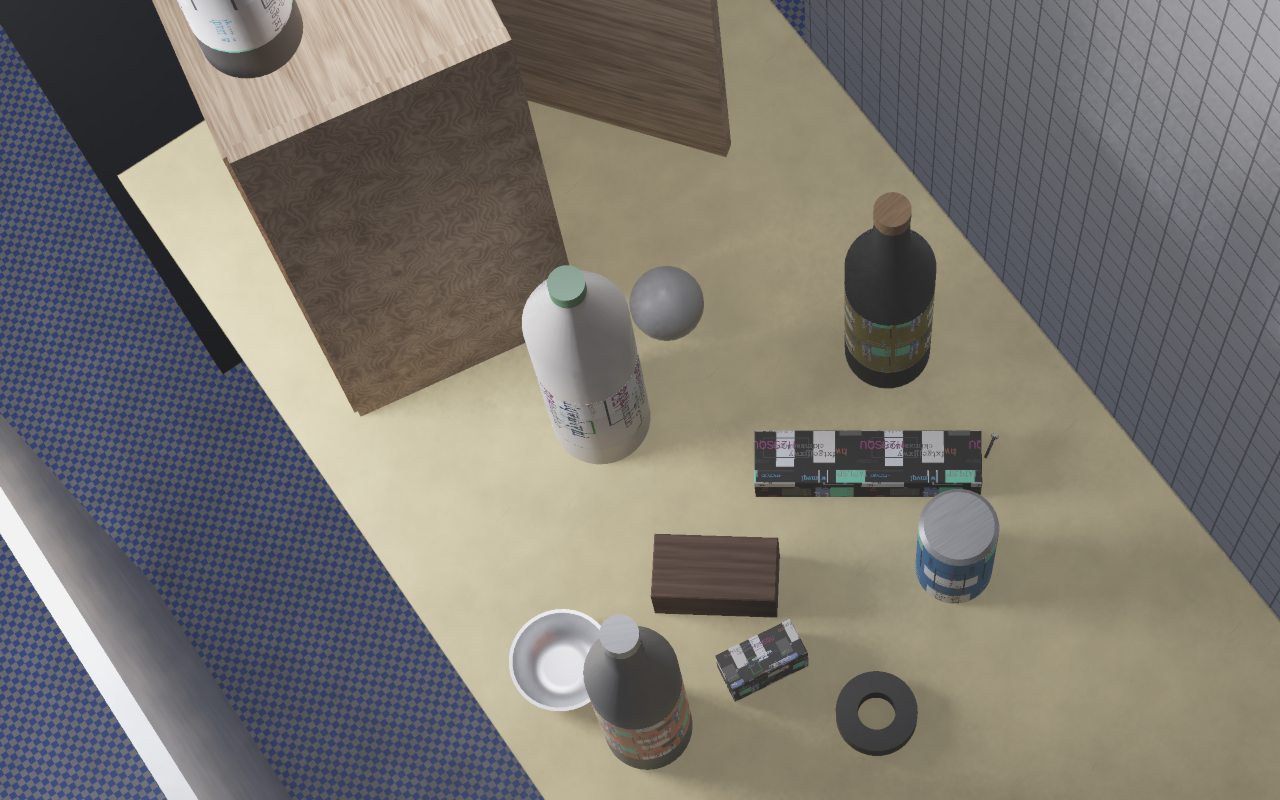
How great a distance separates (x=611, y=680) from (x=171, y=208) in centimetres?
71.0

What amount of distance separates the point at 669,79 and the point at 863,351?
0.29 metres

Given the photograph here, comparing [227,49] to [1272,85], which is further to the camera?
[1272,85]

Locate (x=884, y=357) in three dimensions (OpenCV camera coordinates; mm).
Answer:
(210, -37, 2255)

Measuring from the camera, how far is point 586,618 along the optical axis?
2.25 metres

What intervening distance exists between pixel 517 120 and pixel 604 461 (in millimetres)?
427

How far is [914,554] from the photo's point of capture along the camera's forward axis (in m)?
2.27

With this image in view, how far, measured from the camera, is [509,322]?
2.31 metres

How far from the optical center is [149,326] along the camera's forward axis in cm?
344.0

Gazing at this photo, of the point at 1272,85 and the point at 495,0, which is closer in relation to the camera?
the point at 1272,85

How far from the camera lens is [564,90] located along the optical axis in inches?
94.41

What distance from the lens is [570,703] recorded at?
2.23 metres

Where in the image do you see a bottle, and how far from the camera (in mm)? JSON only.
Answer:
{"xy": [587, 365], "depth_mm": 2101}

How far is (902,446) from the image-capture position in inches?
89.16

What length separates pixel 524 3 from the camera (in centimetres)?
225.9

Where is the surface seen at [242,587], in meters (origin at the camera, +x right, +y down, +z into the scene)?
(-0.501, 0.236, 3.306)

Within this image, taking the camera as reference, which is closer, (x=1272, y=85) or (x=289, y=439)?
(x=1272, y=85)

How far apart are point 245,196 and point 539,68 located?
1.689 ft
